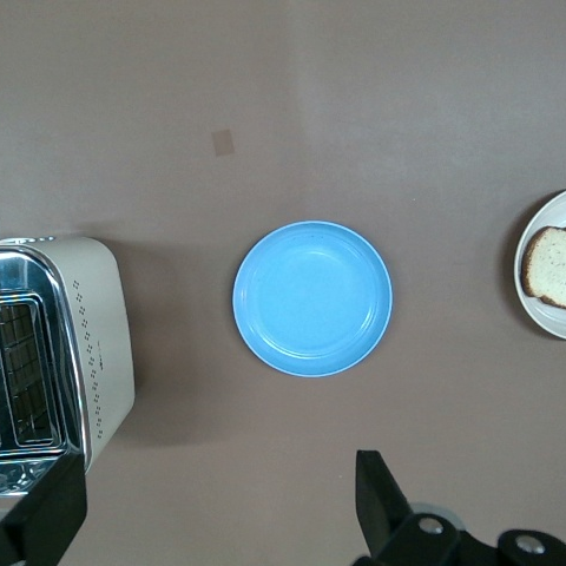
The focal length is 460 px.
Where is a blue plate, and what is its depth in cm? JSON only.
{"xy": [313, 291], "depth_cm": 58.5}
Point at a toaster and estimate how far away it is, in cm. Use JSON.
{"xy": [43, 300], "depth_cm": 41.7}
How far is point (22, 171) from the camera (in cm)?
57.9
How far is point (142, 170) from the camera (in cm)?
57.6
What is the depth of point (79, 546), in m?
0.661
